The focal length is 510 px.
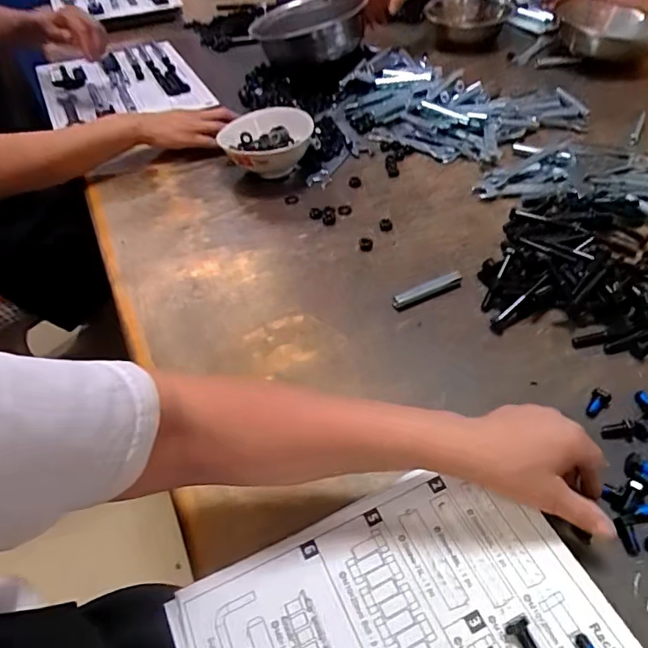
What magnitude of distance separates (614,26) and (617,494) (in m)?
1.117

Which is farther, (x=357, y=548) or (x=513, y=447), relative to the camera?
(x=357, y=548)

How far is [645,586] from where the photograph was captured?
36.1cm

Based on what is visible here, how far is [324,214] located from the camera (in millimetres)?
726

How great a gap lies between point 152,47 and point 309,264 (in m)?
0.819

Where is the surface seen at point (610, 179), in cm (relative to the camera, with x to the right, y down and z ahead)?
(42.0, -21.2, 74.0)

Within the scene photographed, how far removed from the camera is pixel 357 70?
99.1 cm

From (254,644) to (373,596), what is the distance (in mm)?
89

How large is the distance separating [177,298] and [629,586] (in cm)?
54.2

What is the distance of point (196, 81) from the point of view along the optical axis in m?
1.086

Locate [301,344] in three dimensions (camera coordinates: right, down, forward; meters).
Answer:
(-0.023, 0.024, 0.569)

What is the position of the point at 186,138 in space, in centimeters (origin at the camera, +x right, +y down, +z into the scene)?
(-21.5, -29.1, 85.3)

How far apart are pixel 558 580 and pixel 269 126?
0.726m

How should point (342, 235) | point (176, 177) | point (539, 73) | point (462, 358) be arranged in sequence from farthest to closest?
1. point (539, 73)
2. point (176, 177)
3. point (342, 235)
4. point (462, 358)

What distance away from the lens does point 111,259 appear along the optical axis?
27.93 inches

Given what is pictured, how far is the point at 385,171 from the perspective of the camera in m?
0.806

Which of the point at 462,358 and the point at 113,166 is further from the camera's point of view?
the point at 113,166

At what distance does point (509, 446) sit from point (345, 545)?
0.148m

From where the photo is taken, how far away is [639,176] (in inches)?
29.23

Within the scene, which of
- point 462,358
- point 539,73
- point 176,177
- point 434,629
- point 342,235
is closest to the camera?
point 434,629

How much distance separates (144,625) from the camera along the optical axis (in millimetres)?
509

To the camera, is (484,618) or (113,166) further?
(113,166)

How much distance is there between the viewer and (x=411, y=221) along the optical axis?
719 millimetres
